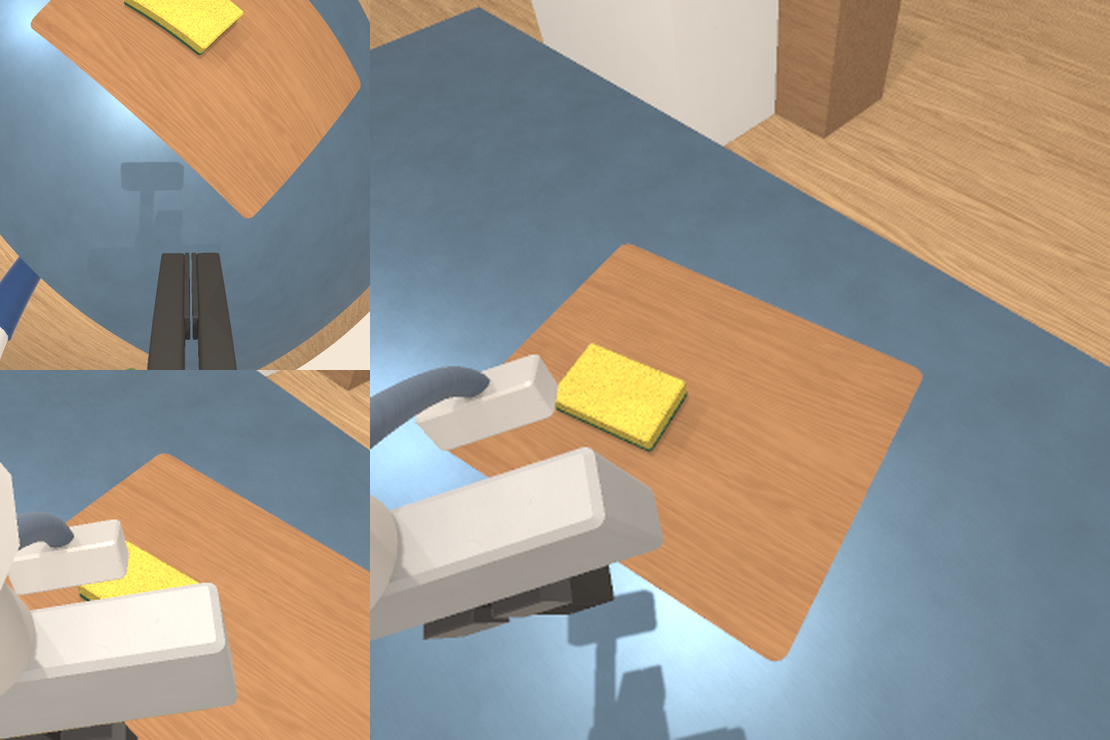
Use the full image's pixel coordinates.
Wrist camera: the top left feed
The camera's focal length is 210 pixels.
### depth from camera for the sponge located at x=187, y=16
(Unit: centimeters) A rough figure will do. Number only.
15

